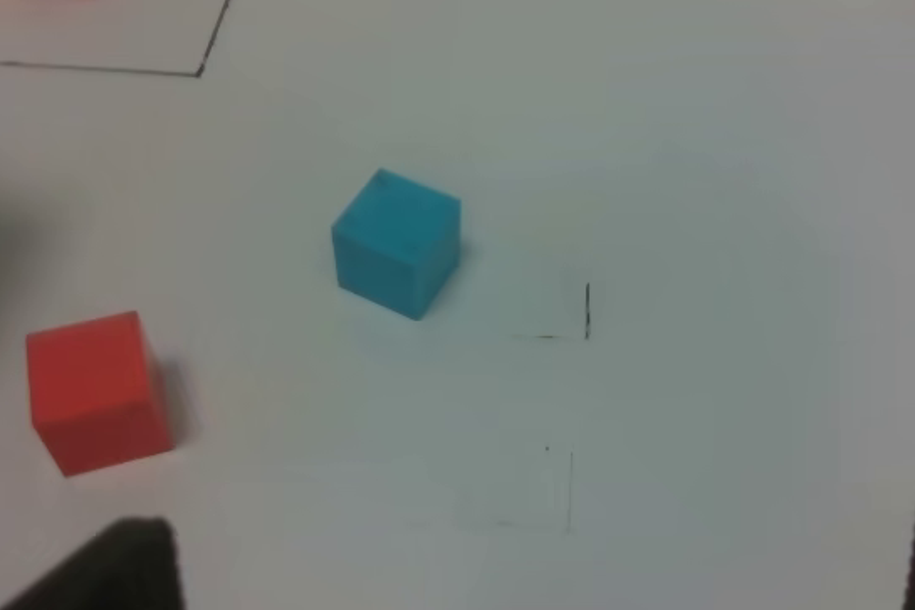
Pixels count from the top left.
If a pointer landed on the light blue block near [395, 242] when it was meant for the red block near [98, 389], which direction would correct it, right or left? left
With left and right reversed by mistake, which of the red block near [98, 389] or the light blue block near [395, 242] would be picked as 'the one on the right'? the red block
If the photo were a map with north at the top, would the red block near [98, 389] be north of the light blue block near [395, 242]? no
